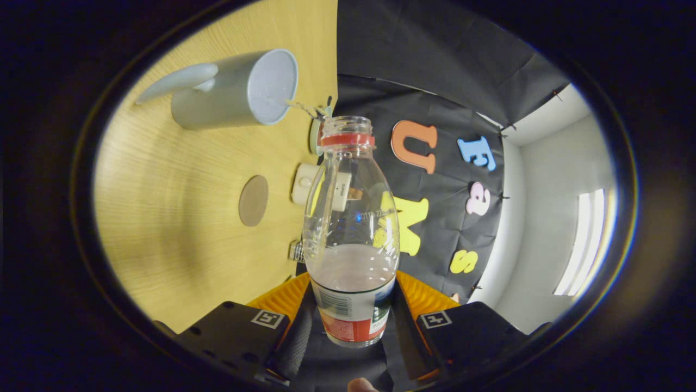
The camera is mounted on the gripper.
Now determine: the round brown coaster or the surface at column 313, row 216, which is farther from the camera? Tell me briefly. The round brown coaster sits farther back.
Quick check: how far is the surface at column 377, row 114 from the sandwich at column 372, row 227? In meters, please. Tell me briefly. I'd need a view that shows the sandwich, and this one doesn't.
